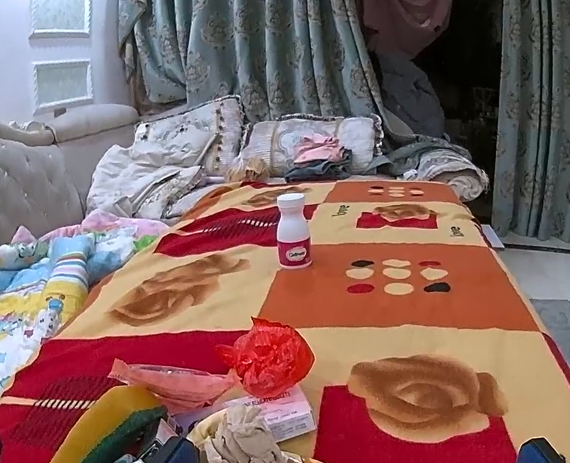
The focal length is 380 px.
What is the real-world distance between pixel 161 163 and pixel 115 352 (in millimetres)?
1556

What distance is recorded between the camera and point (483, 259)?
1.731 feet

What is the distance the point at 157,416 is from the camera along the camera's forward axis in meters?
0.211

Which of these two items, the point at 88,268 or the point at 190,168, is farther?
the point at 190,168

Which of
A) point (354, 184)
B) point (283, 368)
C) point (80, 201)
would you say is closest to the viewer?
point (283, 368)

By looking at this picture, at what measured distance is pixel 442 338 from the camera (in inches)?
13.77

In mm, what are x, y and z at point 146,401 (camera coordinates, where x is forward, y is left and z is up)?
(212, 92, -100)

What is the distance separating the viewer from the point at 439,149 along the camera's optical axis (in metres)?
1.682

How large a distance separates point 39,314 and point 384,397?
75.8 centimetres

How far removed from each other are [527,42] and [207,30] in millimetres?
1738

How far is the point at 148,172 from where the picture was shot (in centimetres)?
176.6

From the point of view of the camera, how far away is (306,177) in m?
1.438

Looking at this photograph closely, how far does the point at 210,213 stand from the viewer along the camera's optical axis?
91.4cm

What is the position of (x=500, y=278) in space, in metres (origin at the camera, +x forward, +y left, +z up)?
(0.464, -0.298, -0.054)

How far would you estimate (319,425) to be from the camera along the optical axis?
0.265m

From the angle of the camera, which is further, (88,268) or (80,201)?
(80,201)

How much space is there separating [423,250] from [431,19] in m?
2.257

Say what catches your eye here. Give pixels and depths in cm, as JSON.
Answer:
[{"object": "beige wad", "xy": [251, 460], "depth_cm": 18.9}, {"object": "red bag", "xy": [266, 356], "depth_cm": 27.3}, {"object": "sponge", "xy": [110, 430], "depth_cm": 18.9}]
